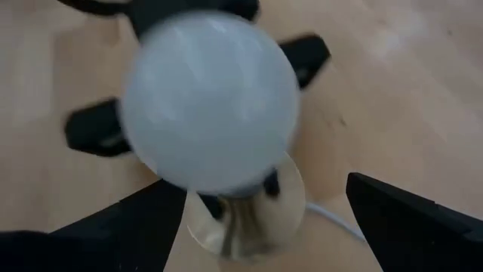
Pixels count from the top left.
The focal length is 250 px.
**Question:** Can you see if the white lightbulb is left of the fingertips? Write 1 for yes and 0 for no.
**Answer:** 1

